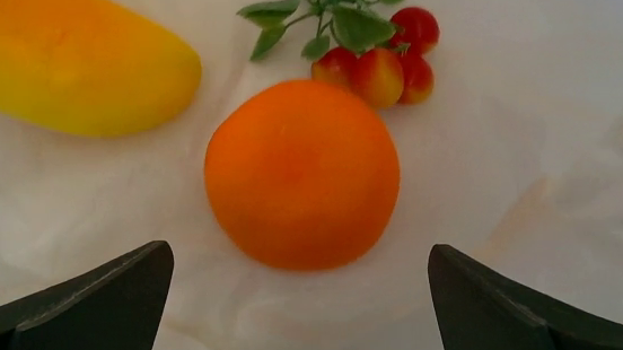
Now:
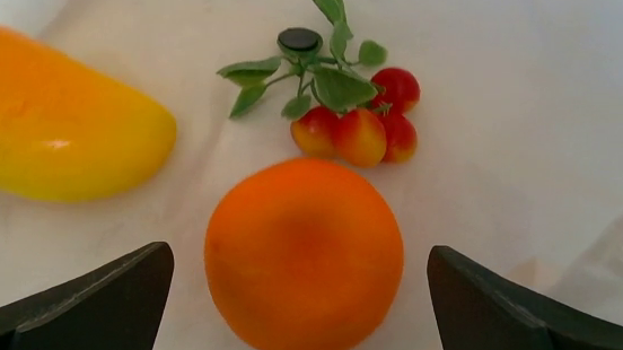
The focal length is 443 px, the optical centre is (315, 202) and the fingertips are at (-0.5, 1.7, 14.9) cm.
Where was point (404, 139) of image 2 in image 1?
[421, 80]
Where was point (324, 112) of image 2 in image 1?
[343, 52]
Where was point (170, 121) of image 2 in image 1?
[195, 59]
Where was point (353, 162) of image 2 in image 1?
[370, 102]
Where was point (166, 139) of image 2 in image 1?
[191, 77]
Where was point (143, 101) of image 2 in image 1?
[168, 37]
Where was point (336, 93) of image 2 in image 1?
[355, 33]
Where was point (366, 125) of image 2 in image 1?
[383, 65]
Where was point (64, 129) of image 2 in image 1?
[88, 63]
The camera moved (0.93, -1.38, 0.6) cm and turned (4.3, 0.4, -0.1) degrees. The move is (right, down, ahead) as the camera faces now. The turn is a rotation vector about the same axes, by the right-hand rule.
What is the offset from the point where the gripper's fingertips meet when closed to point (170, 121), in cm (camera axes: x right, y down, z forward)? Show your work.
In image 1: (195, 59)
Lens distortion: small
Corrected for the turn = (195, 59) rotated by (-4.3, -0.4, 0.1) degrees = (194, 94)
Parallax in y = 94 − 121 = -27 px
Pixels from centre = 94 − 202 = -108 px
Depth = (focal length × move down − pixels from centre × move ahead) / parallax = (443 × (-1.38) − (-108) × 0.6) / (-27) = (-611.34 − (-64.8)) / (-27) = -546.54 / (-27) = 20.2 cm
Right of the camera = (x − centre x) × depth / focal length = (170 − 315) × 20.2 / 443 = -6.6 cm
Down from the camera = (y − centre y) × depth / focal length = (121 − 202) × 20.2 / 443 = -3.7 cm
From the fingertips = (right, down, depth) − fingertips = (-6.6, -3.7, 20.2) − (-0.5, 1.7, 14.9) = (-6.1, -5.4, 5.3) cm
Is that point where the fingertips would close? no
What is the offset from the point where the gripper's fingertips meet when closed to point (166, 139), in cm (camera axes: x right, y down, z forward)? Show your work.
In image 1: (191, 77)
Lens distortion: small
Corrected for the turn = (191, 77) rotated by (-4.3, -0.4, 0.1) degrees = (190, 112)
Parallax in y = 112 − 139 = -27 px
Pixels from centre = 112 − 202 = -90 px
Depth = (focal length × move down − pixels from centre × move ahead) / parallax = (443 × (-1.38) − (-90) × 0.6) / (-27) = (-611.34 − (-54)) / (-27) = -557.34 / (-27) = 20.6 cm
Right of the camera = (x − centre x) × depth / focal length = (166 − 315) × 20.6 / 443 = -6.9 cm
Down from the camera = (y − centre y) × depth / focal length = (139 − 202) × 20.6 / 443 = -2.9 cm
From the fingertips = (right, down, depth) − fingertips = (-6.9, -2.9, 20.6) − (-0.5, 1.7, 14.9) = (-6.4, -4.6, 5.7) cm
Is that point where the fingertips would close? no
